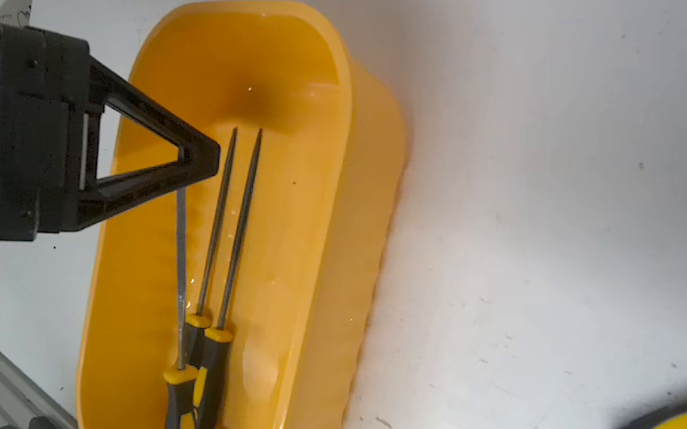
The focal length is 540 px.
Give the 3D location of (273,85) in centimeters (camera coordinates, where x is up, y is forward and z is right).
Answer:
(7.0, 32.7, -4.2)

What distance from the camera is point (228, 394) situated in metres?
0.325

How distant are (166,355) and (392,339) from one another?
166 mm

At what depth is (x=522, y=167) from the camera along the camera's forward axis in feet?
0.782

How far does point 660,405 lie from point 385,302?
12.1cm

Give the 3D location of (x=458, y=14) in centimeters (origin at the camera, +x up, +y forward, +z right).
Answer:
(8.5, 26.6, 5.3)

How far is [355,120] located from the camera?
0.714ft

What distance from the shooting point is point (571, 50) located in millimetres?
233

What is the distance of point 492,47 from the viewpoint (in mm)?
254

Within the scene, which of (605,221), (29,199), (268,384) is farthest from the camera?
(268,384)

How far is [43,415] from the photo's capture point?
1.497 feet

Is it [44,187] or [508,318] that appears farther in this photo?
[508,318]

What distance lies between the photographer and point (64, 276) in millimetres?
460

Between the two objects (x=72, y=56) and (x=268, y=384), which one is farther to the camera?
(x=268, y=384)

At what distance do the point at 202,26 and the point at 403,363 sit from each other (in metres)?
0.197

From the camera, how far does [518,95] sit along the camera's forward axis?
243 mm

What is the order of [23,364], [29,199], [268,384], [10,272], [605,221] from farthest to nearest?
[10,272], [23,364], [268,384], [605,221], [29,199]

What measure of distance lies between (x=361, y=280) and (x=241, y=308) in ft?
0.343

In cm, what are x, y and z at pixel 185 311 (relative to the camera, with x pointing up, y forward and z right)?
(-6.0, 34.5, -10.3)

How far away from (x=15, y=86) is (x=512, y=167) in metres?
0.194

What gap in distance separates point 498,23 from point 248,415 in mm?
236

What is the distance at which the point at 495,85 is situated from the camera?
25.1 cm

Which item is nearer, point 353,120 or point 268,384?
point 353,120
